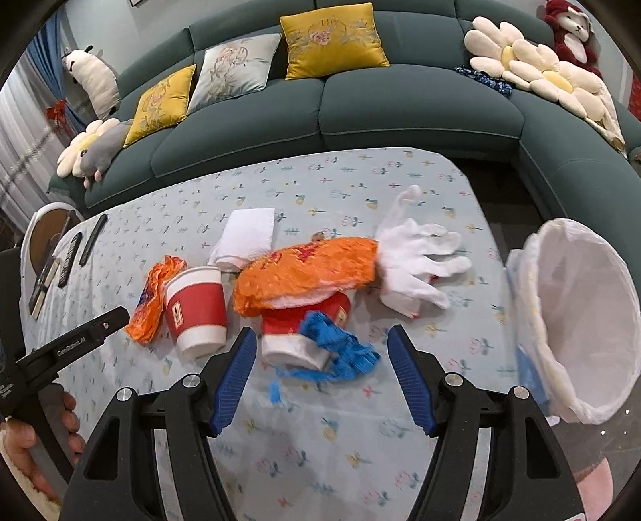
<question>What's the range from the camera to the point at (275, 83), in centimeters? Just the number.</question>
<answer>79.6</answer>
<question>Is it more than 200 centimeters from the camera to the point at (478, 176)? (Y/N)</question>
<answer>N</answer>
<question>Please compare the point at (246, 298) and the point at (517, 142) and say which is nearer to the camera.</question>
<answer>point at (246, 298)</answer>
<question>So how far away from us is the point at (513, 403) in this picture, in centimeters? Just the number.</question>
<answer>5.9</answer>
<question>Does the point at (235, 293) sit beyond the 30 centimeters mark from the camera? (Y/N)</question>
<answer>N</answer>
